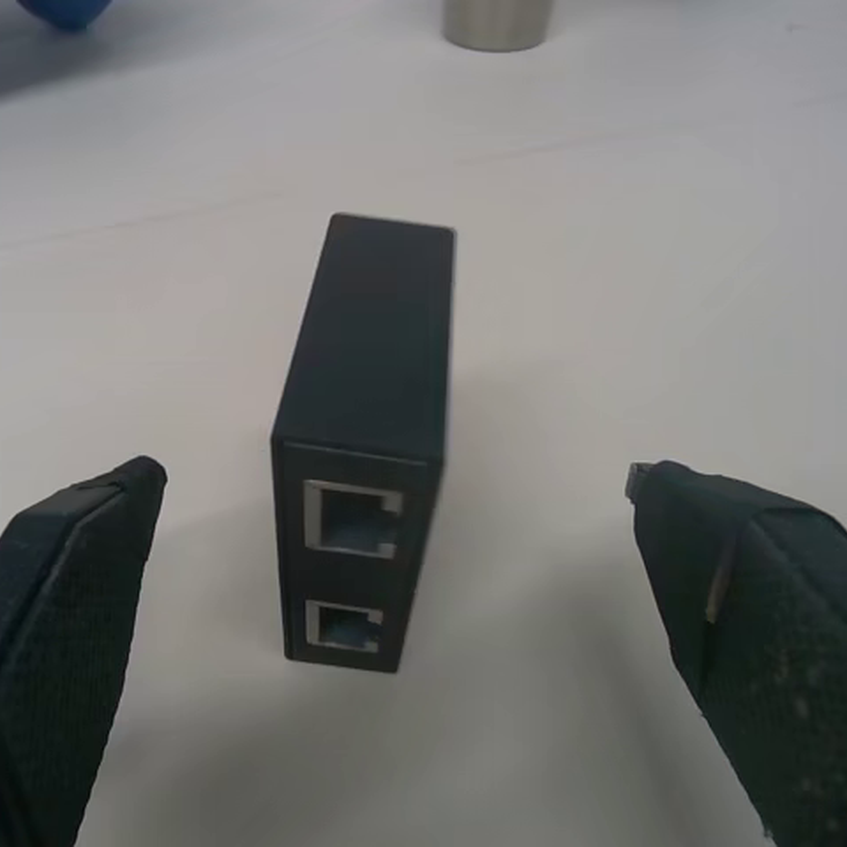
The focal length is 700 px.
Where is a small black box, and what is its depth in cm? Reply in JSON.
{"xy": [359, 442], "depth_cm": 8.0}
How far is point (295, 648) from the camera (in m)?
0.11
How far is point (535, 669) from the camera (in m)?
0.10
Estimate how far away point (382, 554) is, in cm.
9.3
